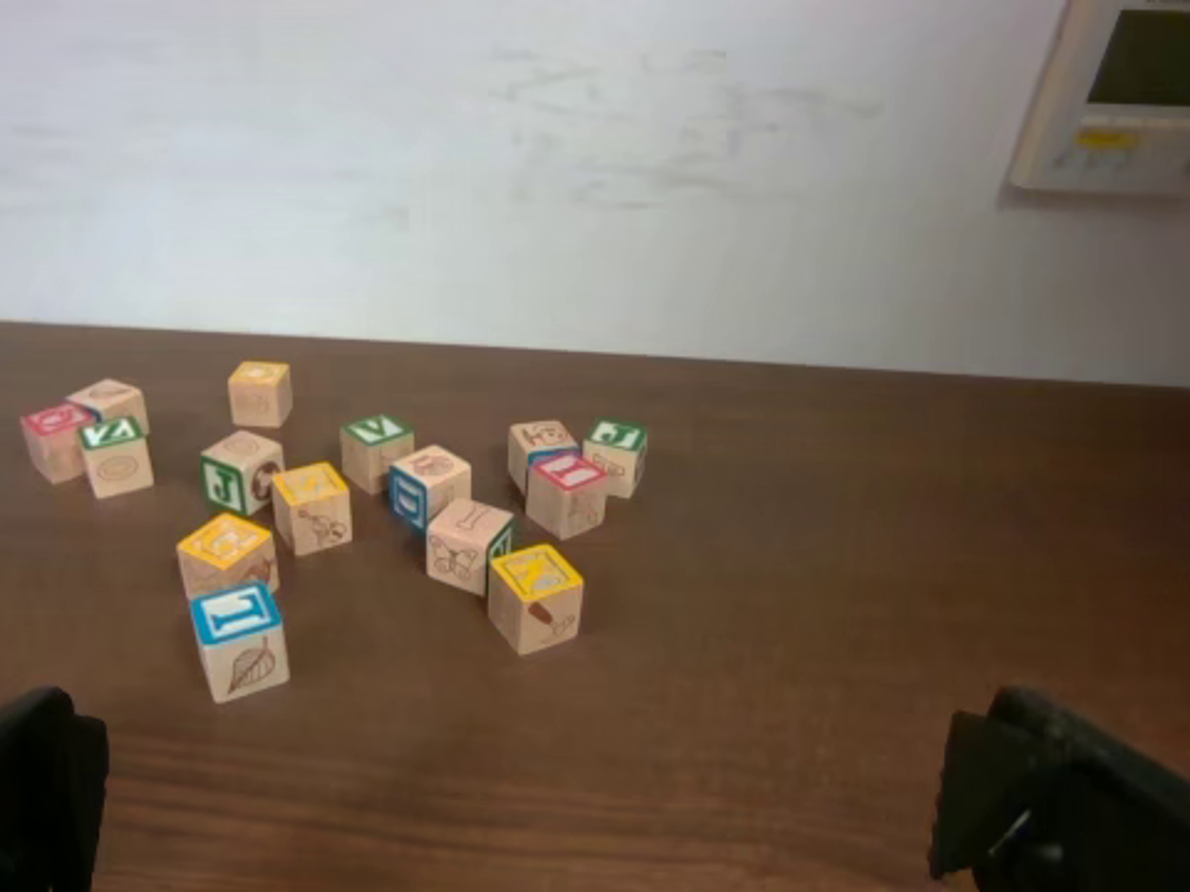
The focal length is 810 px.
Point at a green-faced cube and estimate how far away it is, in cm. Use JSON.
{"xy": [618, 442], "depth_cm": 43.8}
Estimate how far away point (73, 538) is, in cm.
39.7
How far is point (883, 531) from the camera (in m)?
0.428
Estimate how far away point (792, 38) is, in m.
0.510
